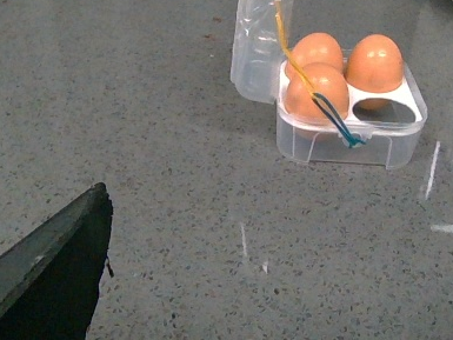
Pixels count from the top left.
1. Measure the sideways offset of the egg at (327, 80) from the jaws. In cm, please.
About 3.4 centimetres to the right, I think.
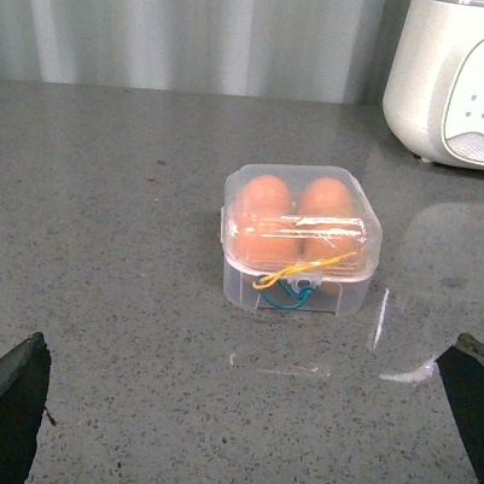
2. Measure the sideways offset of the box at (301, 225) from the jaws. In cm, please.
About 5.3 centimetres to the right, I think.
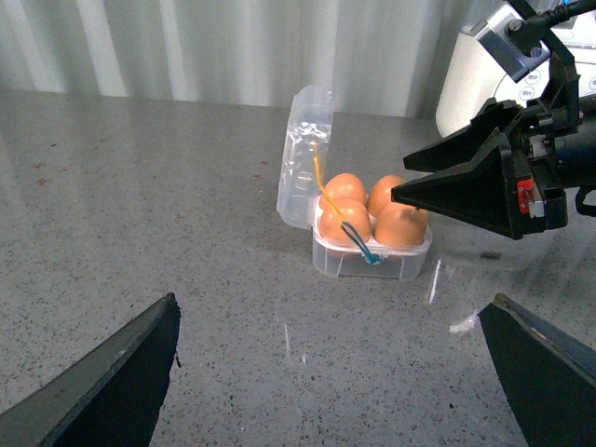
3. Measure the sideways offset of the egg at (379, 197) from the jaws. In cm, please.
About 6.5 centimetres to the right, I think.
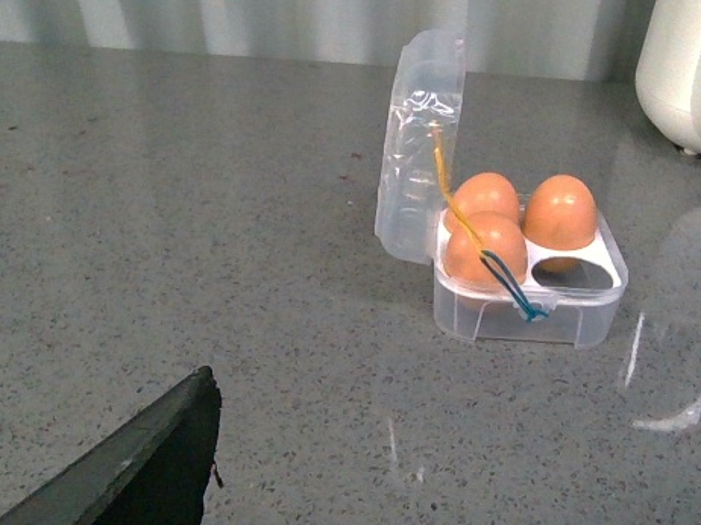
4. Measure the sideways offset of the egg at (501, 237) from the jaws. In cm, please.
About 3.6 centimetres to the right, I think.
